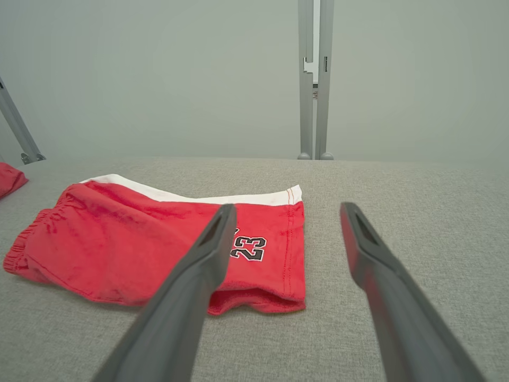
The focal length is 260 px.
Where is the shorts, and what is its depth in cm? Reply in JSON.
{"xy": [151, 244], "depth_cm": 24.0}
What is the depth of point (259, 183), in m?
0.40
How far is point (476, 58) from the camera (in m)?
0.61
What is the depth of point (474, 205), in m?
0.33
